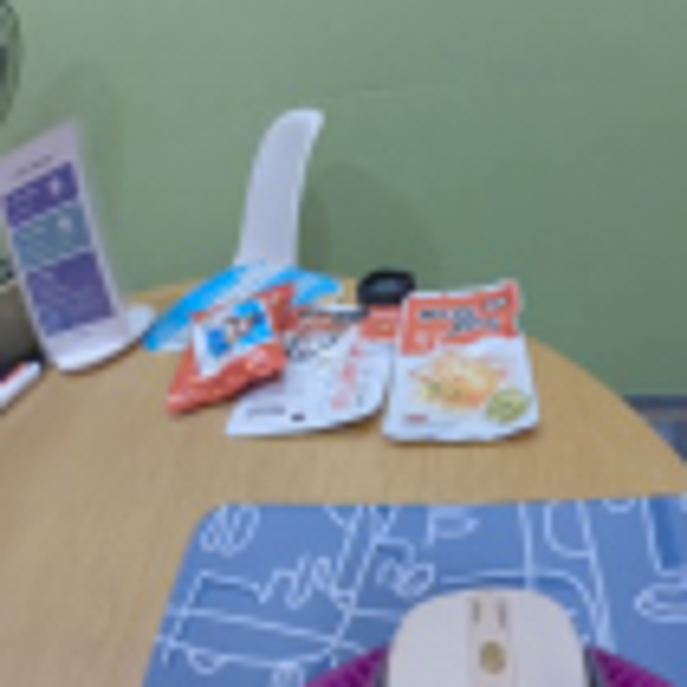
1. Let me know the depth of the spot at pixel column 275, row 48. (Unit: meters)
around 1.030 m
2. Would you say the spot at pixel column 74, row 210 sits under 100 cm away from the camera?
yes
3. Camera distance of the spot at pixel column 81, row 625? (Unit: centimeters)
around 23.7 cm
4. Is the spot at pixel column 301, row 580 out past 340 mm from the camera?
no
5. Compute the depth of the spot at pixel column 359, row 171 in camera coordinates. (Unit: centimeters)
around 115.1 cm
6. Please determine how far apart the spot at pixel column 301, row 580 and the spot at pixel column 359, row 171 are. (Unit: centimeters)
around 102.5 cm
